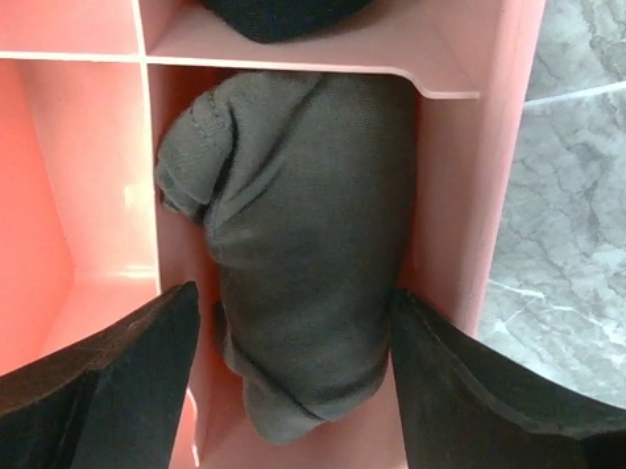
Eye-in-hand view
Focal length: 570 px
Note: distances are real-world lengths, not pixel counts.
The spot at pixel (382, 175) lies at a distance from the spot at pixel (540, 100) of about 83 millimetres.
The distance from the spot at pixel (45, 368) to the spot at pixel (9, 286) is 96 millimetres.
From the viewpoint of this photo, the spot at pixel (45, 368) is 90 millimetres away.
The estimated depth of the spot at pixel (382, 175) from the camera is 123 millimetres.
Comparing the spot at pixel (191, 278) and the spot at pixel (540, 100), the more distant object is the spot at pixel (540, 100).
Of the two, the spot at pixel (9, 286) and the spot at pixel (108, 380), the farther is the spot at pixel (9, 286).
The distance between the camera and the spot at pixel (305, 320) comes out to 137 millimetres.
